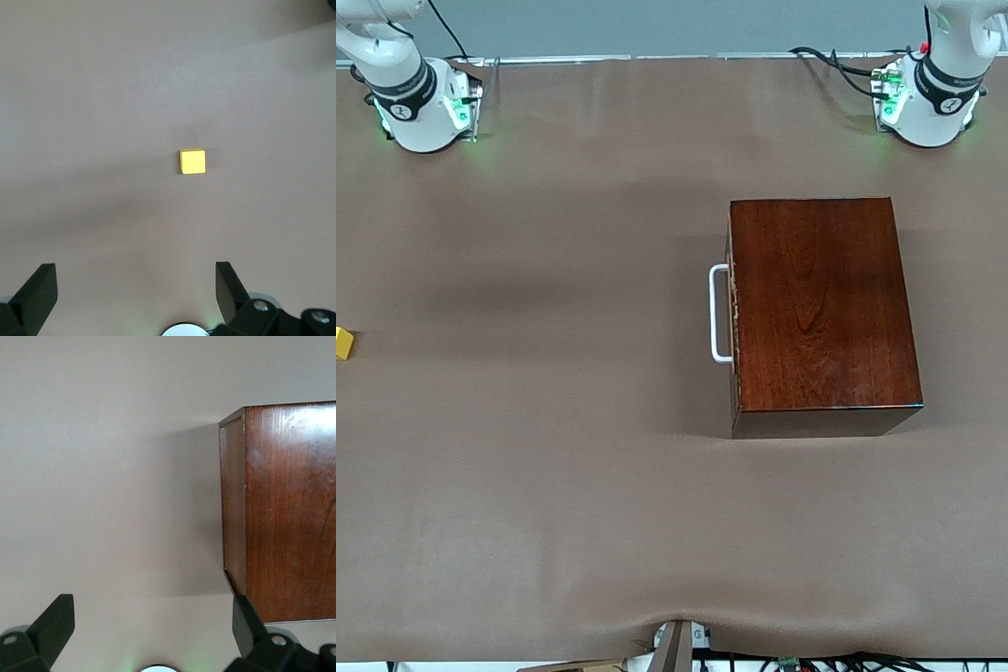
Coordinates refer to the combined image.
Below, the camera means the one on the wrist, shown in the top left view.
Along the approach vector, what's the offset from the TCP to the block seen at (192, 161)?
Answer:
0.431 m
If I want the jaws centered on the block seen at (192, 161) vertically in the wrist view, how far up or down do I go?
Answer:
Up 0.027 m
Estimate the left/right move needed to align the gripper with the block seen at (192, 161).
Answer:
Right 0.098 m
